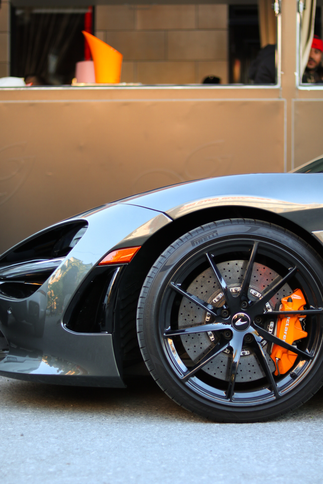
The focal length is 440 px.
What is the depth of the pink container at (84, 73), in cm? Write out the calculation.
Endpoints: (85, 60), (85, 82)
Actual span ≈ 23.1 cm
Span in the image = 82 − 60 = 22 px
Distance = focal length × actual span ÷ span in the image = 440 × 23.1 ÷ 22 = 462.0 cm
